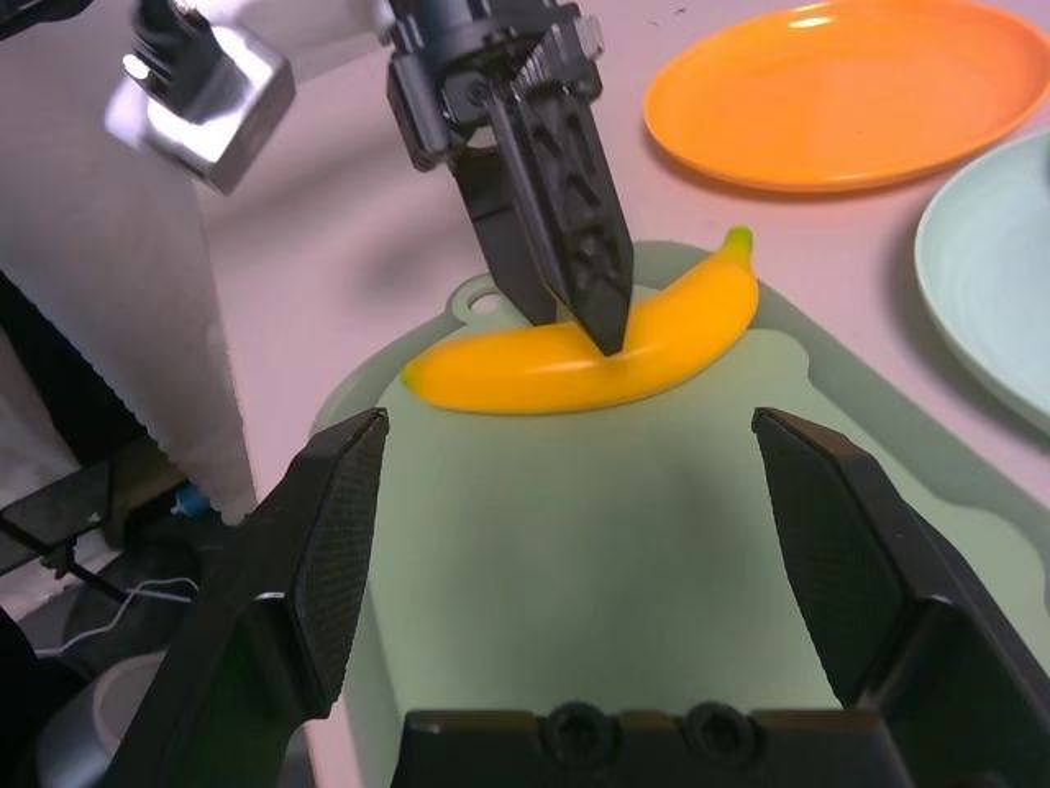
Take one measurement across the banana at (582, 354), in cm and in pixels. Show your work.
Physical span ≈ 13.5 cm
Endpoints: (447, 408), (759, 286)
Span in the image = √((759 − 447)² + (408 − 286)²) = 335 px
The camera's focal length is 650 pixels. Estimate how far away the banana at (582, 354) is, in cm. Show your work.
Depth = focal length × physical span / span in the image = 650 × 13.5 / 335 = 26.2 cm
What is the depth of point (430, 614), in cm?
21.1
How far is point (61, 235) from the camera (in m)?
0.875
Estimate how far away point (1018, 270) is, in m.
0.242
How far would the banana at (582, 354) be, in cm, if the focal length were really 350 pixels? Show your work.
Depth = focal length × physical span / span in the image = 350 × 13.5 / 335 = 14.1 cm
